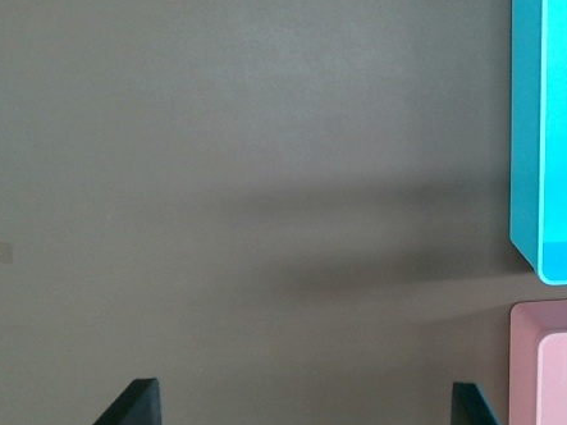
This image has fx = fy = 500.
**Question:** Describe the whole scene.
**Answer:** A plain grey-brown surface fills most of the view, with soft shadows across it. A bright blue container and a pink one are partly visible along the right side. Two dark gripper fingers poke in at the bottom edge.

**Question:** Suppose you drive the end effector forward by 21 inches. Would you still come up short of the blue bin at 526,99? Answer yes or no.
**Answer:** No

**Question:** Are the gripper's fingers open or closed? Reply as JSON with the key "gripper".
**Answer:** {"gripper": "open"}

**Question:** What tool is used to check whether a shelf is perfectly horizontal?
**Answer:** A spirit level

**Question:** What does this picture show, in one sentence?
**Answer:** It shows a mostly bare grey surface seen from a gripper's camera, with parts of two colourful containers at the right.

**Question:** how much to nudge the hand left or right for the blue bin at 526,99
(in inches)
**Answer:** right by 7.2

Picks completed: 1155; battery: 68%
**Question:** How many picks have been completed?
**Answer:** 1155 picks have been completed.

